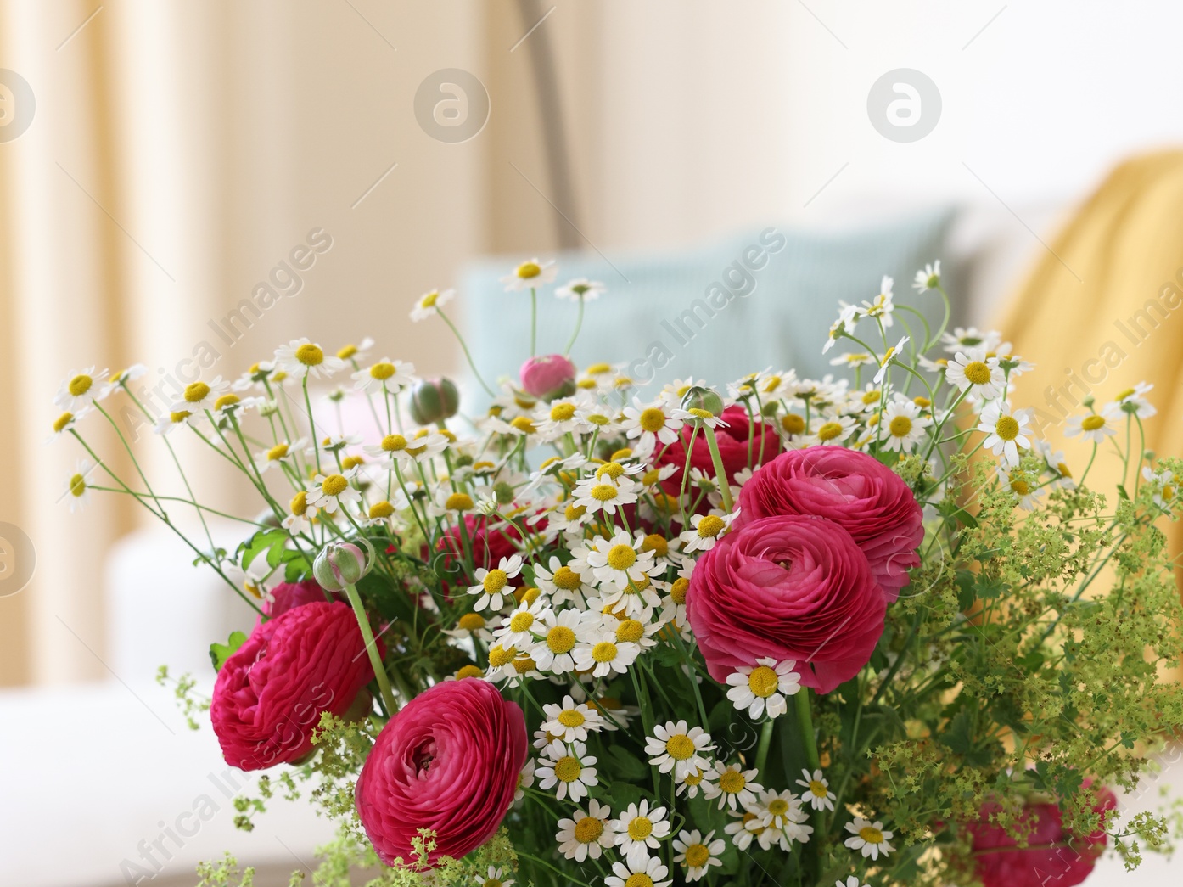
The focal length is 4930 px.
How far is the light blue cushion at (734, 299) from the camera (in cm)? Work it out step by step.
Edges: (454, 306), (946, 252)
Physical size ≈ 38.0 cm
Size in pixels = sqrt((946 - 454)^2 + (306 - 252)^2) = 495 px
Distance from the camera = focal length * physical size / size in pixels = 4930 * 38.0 / 495 = 378.5 cm
